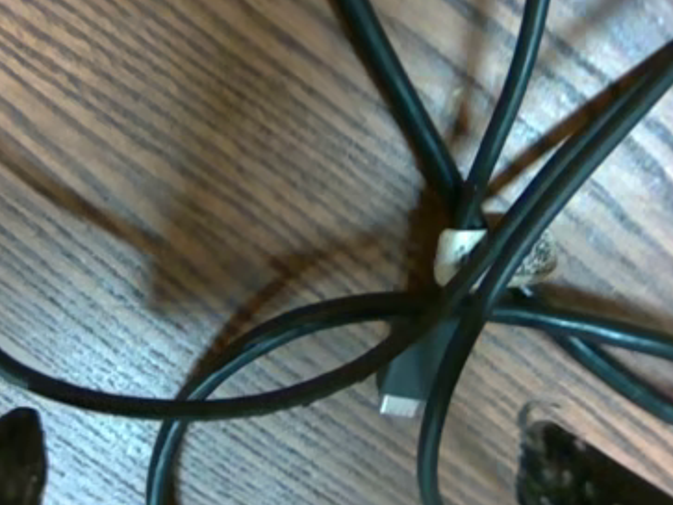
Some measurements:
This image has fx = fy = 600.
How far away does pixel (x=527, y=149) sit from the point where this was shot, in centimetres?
11 centimetres
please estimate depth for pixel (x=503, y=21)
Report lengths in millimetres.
106 millimetres
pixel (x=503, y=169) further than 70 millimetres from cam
yep
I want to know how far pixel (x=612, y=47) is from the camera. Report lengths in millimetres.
108 millimetres
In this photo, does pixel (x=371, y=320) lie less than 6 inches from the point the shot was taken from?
yep
